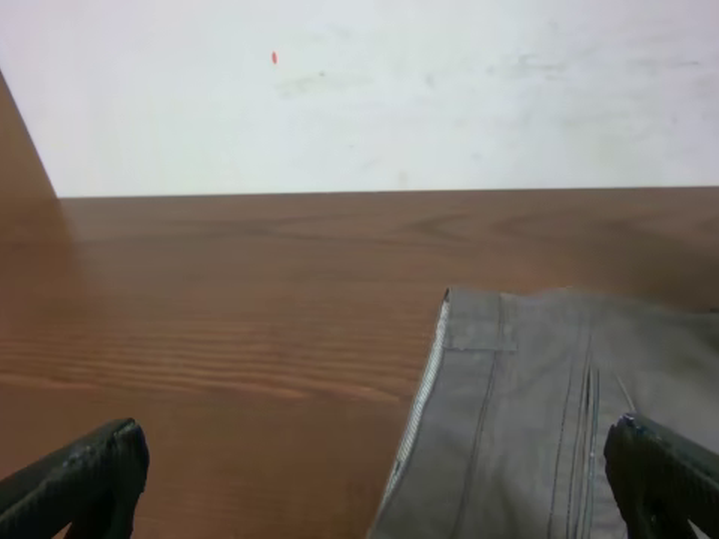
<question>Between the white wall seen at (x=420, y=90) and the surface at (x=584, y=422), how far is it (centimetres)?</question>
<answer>38.0 centimetres.</answer>
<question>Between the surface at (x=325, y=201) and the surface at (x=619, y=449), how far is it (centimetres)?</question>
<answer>52.3 centimetres.</answer>
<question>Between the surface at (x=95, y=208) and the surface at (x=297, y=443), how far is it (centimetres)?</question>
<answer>48.9 centimetres.</answer>
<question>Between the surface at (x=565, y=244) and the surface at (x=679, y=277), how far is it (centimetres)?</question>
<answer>10.0 centimetres.</answer>
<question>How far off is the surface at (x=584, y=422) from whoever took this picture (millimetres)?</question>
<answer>288 millimetres.</answer>
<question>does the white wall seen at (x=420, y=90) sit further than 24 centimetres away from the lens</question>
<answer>Yep.</answer>
